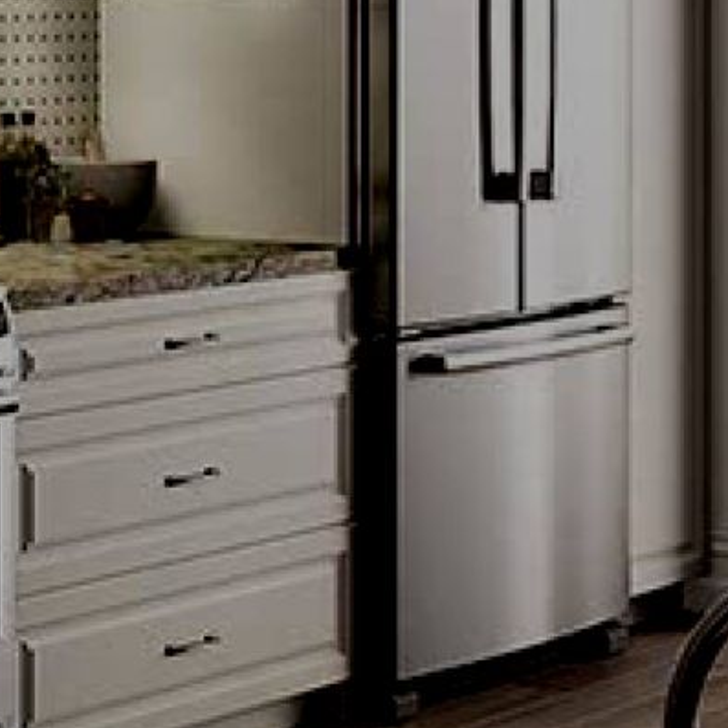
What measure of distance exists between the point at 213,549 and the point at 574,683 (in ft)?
3.86

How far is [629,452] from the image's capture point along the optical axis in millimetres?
8724

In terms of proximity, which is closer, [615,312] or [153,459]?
[153,459]

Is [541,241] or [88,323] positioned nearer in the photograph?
[88,323]

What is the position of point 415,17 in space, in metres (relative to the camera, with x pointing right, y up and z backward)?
(0.09, 0.62, -7.67)

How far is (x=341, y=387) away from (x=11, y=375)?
1191 millimetres

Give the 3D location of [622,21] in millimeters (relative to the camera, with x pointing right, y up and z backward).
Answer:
(506, 670, -8442)

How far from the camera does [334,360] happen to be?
7.64 metres

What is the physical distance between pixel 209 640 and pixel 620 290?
156cm

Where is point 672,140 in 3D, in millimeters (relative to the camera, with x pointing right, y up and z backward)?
(633, 459, -8869)

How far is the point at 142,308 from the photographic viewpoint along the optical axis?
705cm

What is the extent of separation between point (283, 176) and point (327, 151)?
0.38 ft

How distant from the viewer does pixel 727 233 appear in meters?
9.03

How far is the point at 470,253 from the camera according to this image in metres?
7.91

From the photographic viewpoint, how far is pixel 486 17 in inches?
311

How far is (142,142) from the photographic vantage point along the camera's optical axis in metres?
7.96

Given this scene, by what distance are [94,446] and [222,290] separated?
437mm

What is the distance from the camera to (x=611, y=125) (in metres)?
8.41

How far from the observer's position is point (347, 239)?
7694 millimetres

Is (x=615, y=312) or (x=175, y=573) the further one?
(x=615, y=312)

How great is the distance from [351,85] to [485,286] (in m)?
0.53
